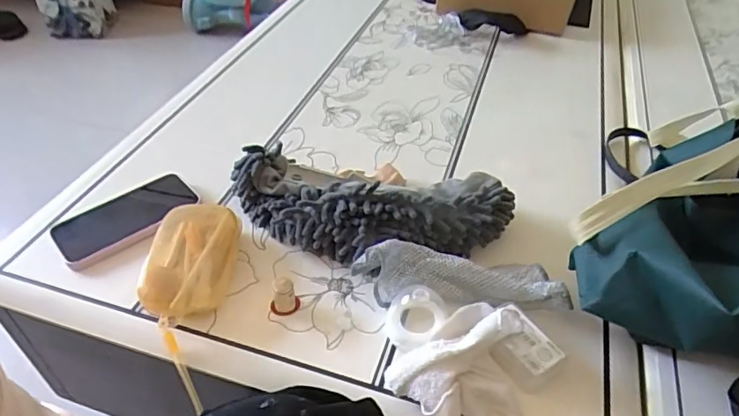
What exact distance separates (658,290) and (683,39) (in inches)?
33.19

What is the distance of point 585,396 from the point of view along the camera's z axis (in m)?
0.494

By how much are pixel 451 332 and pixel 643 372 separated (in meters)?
0.195

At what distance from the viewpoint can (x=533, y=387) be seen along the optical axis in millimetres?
469

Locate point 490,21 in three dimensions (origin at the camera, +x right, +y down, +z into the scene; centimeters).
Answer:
(23.9, -36.8, 104.0)

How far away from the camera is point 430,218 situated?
1.868ft

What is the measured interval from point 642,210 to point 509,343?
0.169 m

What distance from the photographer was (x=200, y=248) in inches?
22.29

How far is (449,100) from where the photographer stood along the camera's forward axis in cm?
84.1

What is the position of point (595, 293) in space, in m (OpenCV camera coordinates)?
(0.200, 0.076, 0.467)

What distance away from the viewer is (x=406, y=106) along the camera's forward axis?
0.838 metres

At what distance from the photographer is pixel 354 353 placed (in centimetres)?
51.0

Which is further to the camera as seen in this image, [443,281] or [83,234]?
[83,234]

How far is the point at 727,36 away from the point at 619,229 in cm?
87.0

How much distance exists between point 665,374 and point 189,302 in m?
0.472

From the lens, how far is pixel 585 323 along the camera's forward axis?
1.736 ft

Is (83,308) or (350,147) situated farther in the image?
(350,147)

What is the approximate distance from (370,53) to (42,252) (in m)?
0.633

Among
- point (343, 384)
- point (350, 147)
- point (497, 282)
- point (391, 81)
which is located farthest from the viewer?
point (391, 81)

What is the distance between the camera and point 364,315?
54.6cm

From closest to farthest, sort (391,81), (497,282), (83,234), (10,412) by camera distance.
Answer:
(10,412)
(497,282)
(83,234)
(391,81)

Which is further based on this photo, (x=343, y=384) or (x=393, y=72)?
(x=393, y=72)

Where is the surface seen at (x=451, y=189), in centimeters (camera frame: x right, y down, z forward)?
(9.5, -2.1, 60.5)
